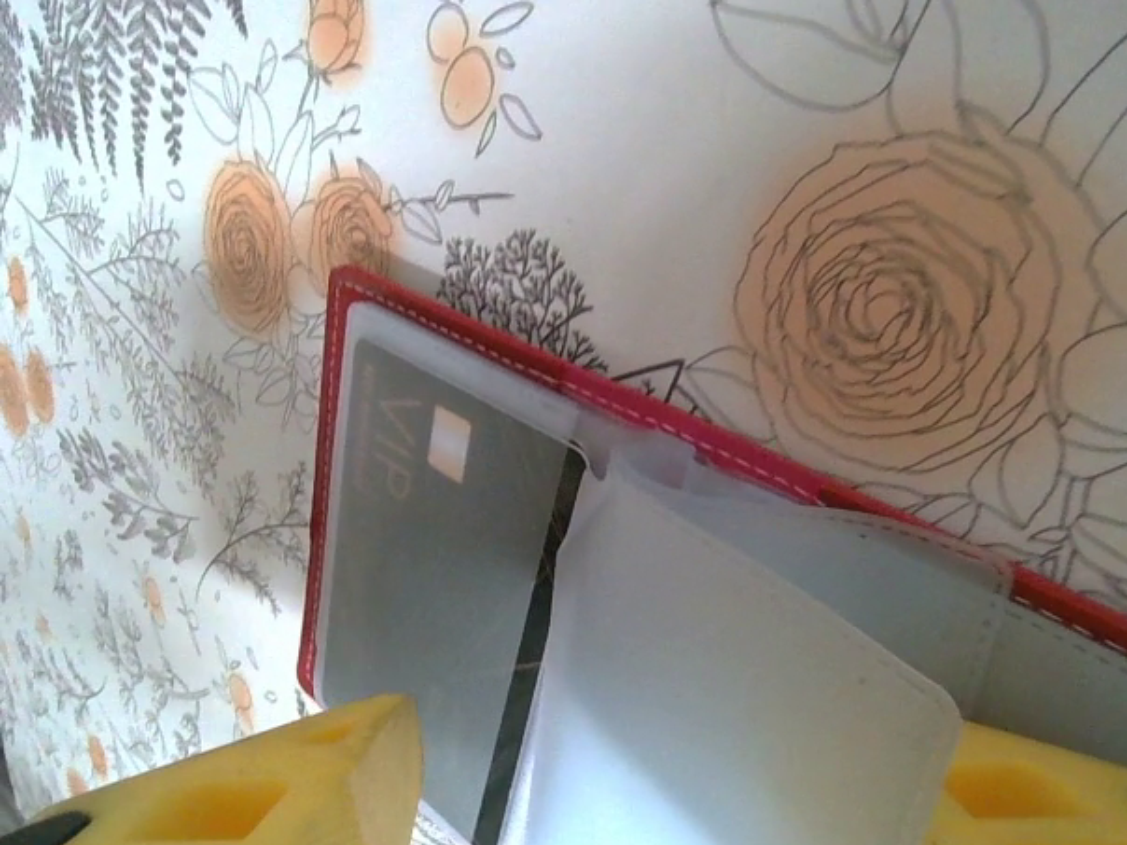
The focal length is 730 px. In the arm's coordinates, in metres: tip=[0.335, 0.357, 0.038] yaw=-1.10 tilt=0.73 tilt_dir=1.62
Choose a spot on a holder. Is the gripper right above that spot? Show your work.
Holder: at (355, 467)
Spot straight below the gripper: (701, 663)
Gap right in the picture ≈ -0.068 m
Gap up in the picture ≈ 0.026 m
Picture right, in the arm's axes = (cos(yaw), sin(yaw)) = (cos(-1.10), sin(-1.10)) = (0.454, -0.891)
Picture up, in the arm's axes = (-sin(yaw), cos(yaw)) = (0.891, 0.454)
Move = gap right * picture right + gap up * picture up = -0.068 * (0.454, -0.891) + 0.026 * (0.891, 0.454) = (-0.008, 0.072) m
New position = tip + move = (0.335, 0.357) + (-0.008, 0.072) = (0.327, 0.429) m
Distance to move = sqrt((-0.008)^2 + 0.072^2) = 0.072 m
Lined up (within 0.02 m)? 0.072 >= 0.02, so no
